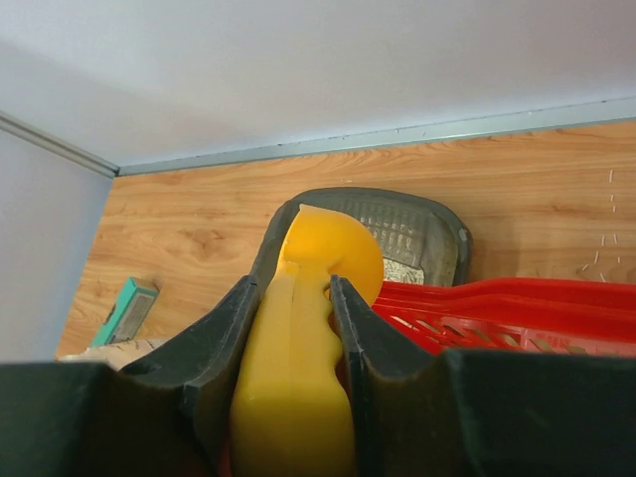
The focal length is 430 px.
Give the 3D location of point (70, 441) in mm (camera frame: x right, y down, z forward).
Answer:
(-20, 16, 33)

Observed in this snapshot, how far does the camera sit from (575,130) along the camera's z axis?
0.45 m

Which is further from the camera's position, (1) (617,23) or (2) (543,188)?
(2) (543,188)

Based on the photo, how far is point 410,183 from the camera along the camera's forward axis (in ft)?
1.76

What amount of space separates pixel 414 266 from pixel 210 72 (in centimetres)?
37.4

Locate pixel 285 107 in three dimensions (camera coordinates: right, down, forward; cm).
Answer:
(-4.7, -18.8, 61.0)

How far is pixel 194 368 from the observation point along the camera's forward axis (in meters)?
0.07

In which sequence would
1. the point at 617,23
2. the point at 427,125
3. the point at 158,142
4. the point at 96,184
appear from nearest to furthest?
the point at 617,23
the point at 427,125
the point at 158,142
the point at 96,184

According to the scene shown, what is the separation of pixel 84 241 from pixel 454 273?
930 mm

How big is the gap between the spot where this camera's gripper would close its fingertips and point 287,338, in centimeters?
4.8

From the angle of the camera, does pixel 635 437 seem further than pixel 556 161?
No

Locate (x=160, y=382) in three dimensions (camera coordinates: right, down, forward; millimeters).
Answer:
(-24, 22, 64)

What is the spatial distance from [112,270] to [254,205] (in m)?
0.41

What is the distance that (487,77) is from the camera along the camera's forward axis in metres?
0.46

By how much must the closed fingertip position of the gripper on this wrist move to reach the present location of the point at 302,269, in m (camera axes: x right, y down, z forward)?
(0.009, -0.005, 0.015)

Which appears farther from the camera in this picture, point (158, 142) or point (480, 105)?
point (158, 142)

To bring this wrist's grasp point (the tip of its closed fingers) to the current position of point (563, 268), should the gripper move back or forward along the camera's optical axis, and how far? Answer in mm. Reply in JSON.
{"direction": "forward", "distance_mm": 263}

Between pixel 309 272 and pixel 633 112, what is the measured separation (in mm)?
428

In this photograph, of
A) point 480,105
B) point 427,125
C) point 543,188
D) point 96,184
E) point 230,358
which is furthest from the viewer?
point 96,184

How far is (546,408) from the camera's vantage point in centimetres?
3.3

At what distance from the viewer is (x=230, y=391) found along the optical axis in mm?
82

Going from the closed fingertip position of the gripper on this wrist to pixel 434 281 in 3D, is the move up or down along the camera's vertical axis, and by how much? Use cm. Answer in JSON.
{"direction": "down", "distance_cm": 2.4}

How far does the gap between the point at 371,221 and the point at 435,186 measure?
103 millimetres

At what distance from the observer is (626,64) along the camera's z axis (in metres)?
0.41

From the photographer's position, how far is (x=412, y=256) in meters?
0.42

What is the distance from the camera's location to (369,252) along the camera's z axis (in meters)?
0.19

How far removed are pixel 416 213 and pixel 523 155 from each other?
0.14m
